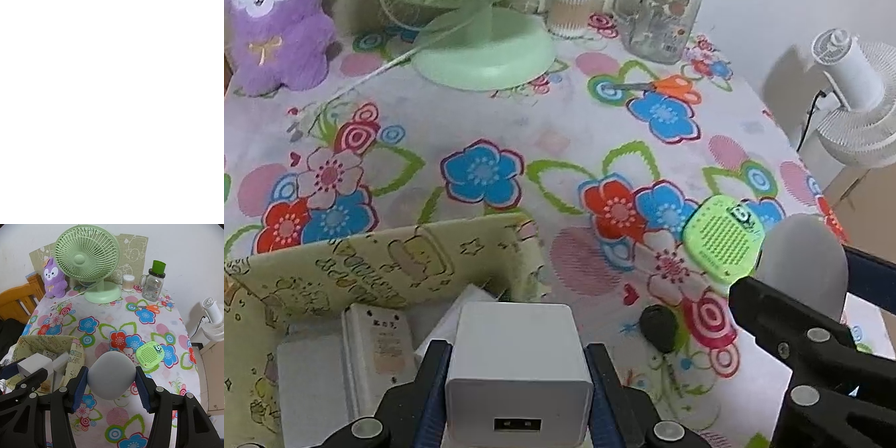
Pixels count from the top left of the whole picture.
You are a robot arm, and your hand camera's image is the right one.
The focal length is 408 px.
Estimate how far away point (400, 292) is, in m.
0.259
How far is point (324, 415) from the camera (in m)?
0.220
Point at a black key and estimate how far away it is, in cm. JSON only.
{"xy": [657, 327], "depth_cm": 29.5}
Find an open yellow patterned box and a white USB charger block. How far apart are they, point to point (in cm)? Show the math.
Open yellow patterned box: pixel (376, 262), depth ~ 22.8 cm
White USB charger block: pixel (517, 372), depth ~ 10.1 cm
Gap in the image plane ~ 8.5 cm
Depth gap = 22.8 - 10.1 = 12.7 cm
Distance = sqrt(gap in the image plane**2 + depth gap**2) = sqrt(8.5**2 + 12.7**2) = 15.3 cm
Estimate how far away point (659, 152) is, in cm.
39.0
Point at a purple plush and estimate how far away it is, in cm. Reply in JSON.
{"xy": [277, 3], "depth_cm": 33.0}
